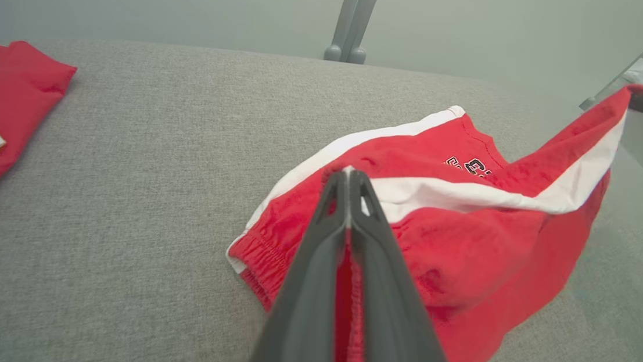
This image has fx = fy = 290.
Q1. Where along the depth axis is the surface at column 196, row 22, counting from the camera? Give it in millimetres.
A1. It's 549 millimetres away.

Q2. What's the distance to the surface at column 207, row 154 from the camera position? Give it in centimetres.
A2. About 22.7 centimetres.

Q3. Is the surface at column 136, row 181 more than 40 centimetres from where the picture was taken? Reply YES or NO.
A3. NO

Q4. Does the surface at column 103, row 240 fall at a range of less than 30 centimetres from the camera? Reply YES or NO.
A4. YES

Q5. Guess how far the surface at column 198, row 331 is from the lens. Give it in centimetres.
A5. I'd say 16.2 centimetres.

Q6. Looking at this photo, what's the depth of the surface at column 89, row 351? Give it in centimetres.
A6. That's 14.6 centimetres.

